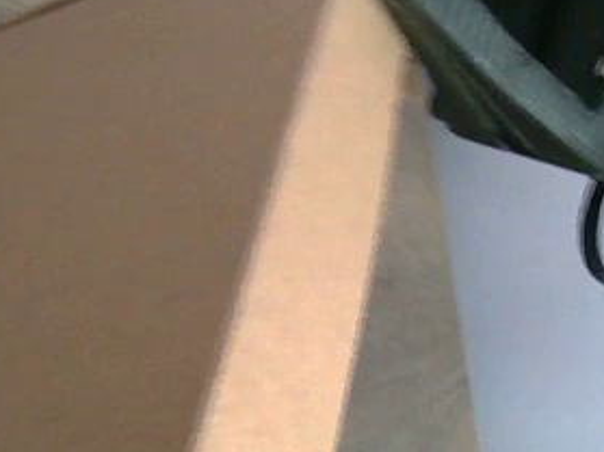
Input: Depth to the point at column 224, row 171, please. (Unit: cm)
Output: 12.7
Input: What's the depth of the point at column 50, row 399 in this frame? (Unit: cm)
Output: 10.6
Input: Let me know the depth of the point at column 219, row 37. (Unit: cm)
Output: 15.9
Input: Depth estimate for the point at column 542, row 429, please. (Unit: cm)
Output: 73.9
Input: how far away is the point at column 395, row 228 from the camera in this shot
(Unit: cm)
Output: 59.1
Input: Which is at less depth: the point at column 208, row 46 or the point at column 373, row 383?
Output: point at column 208, row 46
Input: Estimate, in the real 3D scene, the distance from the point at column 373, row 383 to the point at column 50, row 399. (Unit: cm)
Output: 40.7
